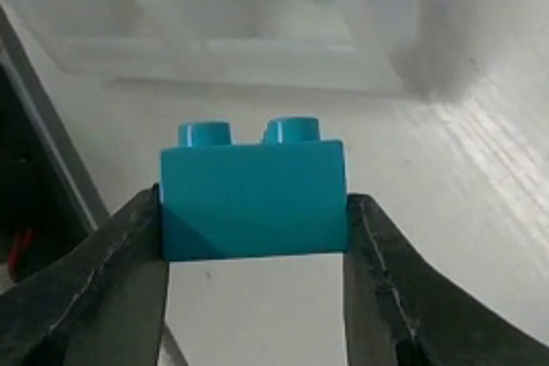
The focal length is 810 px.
1. the teal brick at (254, 195) broader than 0.8 cm
Yes
2. Give an estimate of the overall length of the teal brick at (254, 195). Report lengths in cm. A rough figure will do. Number only.
3
